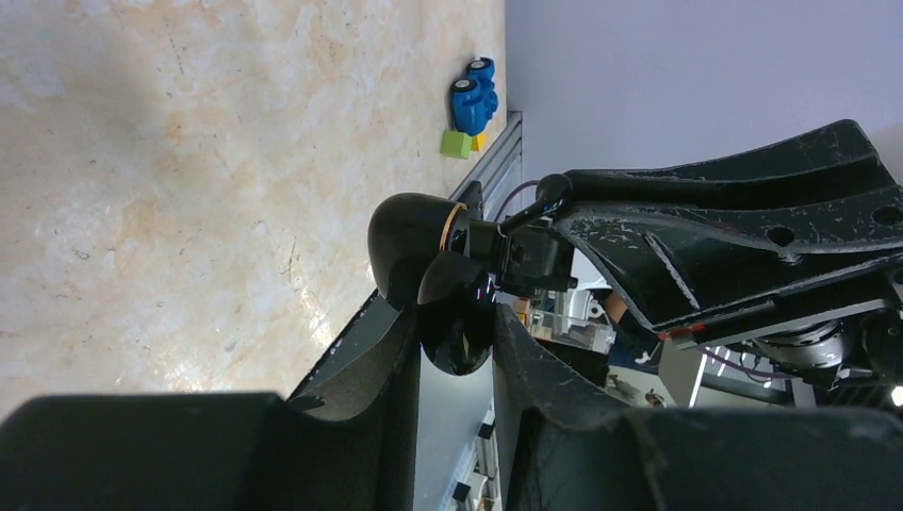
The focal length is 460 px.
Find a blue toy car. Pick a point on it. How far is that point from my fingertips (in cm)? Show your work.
Where the fingertips would meet: at (459, 315), depth ≈ 14.9 cm
Blue toy car: at (475, 98), depth ≈ 50.5 cm
Ahead = object depth - fingertip depth = 50.5 - 14.9 = 35.6 cm
Right of the fingertips ≈ 1.8 cm
Down from the fingertips ≈ -19.2 cm
Straight-line distance = sqrt(ahead^2 + right^2 + down^2) = sqrt(35.6^2 + 1.8^2 + (-19.2)^2) = 40.5 cm
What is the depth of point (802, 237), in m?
0.16
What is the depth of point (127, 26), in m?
0.20
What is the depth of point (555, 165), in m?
0.80
